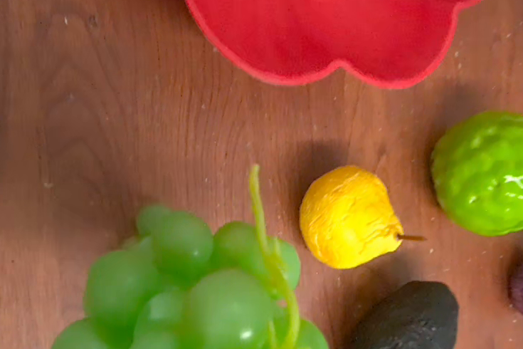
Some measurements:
Q1. If this photo were rotated 180 degrees, which would then sit nearer the top edge, the small yellow fruit at (350, 225) or the bumpy green ball?
A1. The small yellow fruit.

Q2. A curtain drawn across the picture starting from the left side would cover which first, the bumpy green ball or the small yellow fruit at (350, 225)?
A2. The small yellow fruit.

Q3. Is the bumpy green ball's pixel x-coordinate less than half the image width?
A3. No.

